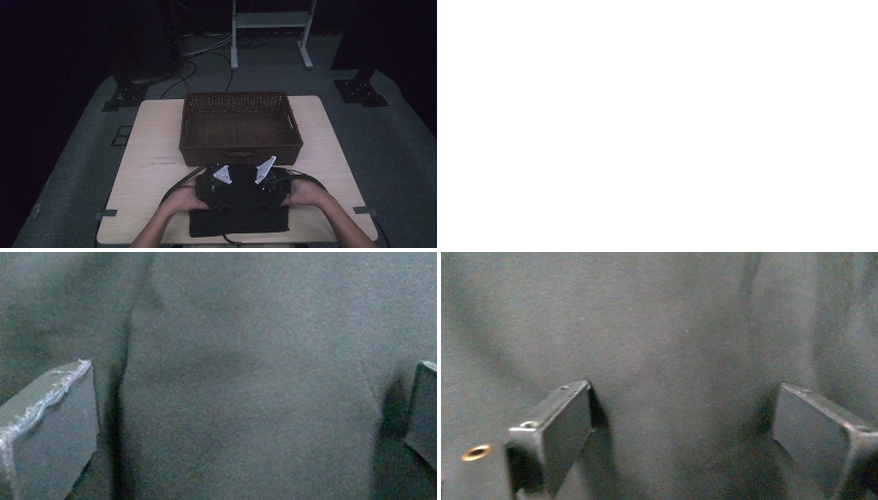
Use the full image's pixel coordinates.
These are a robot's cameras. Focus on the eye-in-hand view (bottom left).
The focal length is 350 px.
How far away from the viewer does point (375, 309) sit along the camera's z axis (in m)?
0.10

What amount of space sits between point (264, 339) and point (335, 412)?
0.03 meters

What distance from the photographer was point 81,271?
0.325 feet

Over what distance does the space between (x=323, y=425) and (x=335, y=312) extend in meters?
0.03

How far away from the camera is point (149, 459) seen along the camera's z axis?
91mm

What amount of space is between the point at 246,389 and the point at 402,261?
61 mm

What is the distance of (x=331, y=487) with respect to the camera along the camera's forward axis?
9.0 cm

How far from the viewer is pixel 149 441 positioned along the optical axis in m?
0.09

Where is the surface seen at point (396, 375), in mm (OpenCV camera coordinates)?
(49, 0, 95)

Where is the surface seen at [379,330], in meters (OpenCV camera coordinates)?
(0.045, -0.013, 0.096)

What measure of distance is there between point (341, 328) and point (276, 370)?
2.2 centimetres

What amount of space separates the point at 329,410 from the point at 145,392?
0.05 metres

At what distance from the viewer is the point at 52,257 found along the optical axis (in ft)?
0.32

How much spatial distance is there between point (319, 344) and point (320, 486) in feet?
0.12

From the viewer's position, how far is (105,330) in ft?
0.32

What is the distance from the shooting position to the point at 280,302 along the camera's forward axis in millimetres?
94

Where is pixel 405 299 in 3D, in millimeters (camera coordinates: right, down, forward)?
(54, -22, 99)

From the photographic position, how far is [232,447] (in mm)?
89
